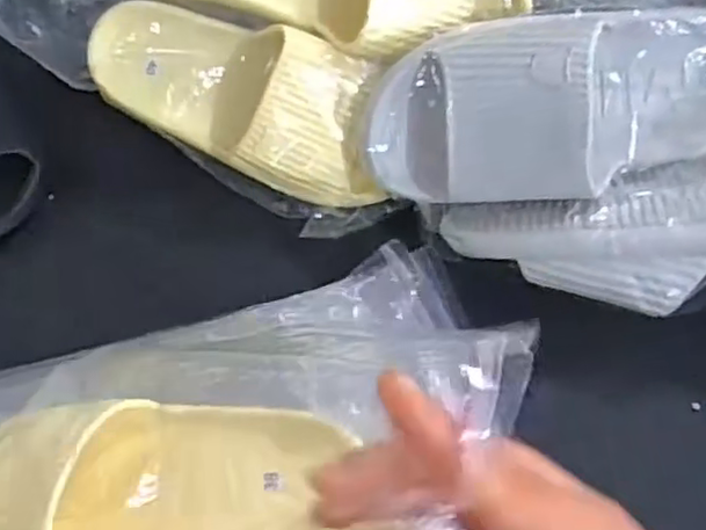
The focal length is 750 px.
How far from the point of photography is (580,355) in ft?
2.048

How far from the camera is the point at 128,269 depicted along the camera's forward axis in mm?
562

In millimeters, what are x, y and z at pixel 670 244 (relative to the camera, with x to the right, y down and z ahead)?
(172, -12, 435)

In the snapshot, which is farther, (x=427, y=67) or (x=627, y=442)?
(x=627, y=442)

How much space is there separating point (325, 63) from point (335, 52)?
11 mm

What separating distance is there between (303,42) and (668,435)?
0.391 meters

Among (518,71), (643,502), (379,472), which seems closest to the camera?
(379,472)

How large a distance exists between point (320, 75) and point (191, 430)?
234 mm

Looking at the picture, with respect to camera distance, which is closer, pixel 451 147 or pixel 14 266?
pixel 451 147

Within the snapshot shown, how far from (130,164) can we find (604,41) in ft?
1.134

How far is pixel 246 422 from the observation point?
38.8cm

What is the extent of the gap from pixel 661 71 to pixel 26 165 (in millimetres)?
440

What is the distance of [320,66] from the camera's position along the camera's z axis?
1.545ft

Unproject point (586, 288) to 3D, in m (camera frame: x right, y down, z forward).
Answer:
(0.133, 0.013, 0.455)

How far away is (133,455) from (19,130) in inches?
12.29

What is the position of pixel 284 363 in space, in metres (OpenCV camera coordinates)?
(-0.043, 0.060, 0.459)

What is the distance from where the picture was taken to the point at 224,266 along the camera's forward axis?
1.906ft

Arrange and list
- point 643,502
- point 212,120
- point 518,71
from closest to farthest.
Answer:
1. point 518,71
2. point 212,120
3. point 643,502

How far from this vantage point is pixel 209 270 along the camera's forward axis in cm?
57.9

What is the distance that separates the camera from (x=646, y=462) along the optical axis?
59.7 cm

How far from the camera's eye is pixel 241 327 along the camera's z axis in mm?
466

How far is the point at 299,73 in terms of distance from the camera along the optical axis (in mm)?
470

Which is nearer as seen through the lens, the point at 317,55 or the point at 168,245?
the point at 317,55
